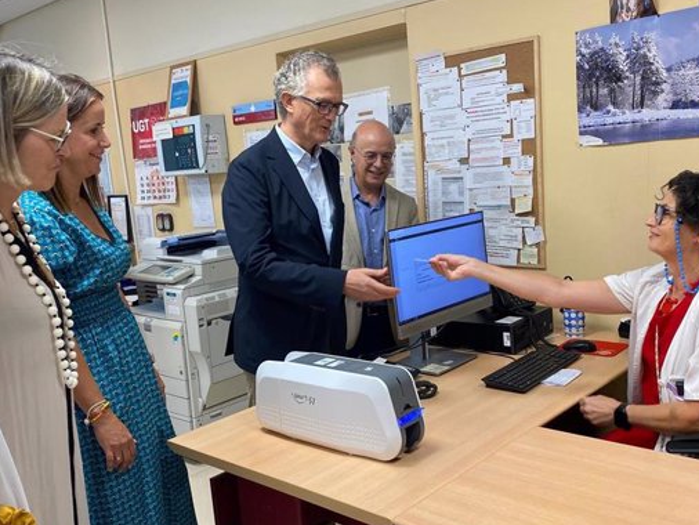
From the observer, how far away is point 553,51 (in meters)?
2.62

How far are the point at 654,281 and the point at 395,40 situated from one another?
1.82 metres

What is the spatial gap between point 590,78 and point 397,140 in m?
1.00

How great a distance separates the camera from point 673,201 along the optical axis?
1882 millimetres

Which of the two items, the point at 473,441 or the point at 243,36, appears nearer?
the point at 473,441

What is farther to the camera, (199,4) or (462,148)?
(199,4)

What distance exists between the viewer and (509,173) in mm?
2818

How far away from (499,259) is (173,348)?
1693 millimetres

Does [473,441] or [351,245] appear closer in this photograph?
[473,441]

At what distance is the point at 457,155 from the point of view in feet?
9.71

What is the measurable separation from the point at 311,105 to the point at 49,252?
95cm

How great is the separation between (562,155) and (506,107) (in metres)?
0.31

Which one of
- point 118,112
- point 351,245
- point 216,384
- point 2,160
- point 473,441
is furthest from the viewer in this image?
point 118,112

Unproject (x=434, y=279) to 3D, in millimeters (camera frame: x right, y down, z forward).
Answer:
(284, 58, 2238)

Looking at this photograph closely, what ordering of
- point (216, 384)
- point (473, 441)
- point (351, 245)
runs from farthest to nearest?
point (216, 384) → point (351, 245) → point (473, 441)

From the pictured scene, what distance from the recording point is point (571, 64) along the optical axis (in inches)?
102

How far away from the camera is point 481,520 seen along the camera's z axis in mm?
1263

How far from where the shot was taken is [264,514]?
164cm

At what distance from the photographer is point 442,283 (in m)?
2.28

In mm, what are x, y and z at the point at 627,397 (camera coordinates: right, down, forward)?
(881, 427, 2125)

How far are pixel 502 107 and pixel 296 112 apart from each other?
1029 millimetres

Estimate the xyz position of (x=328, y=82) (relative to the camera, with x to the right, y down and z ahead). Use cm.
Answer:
(-7, -57, 214)

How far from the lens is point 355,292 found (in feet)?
6.55
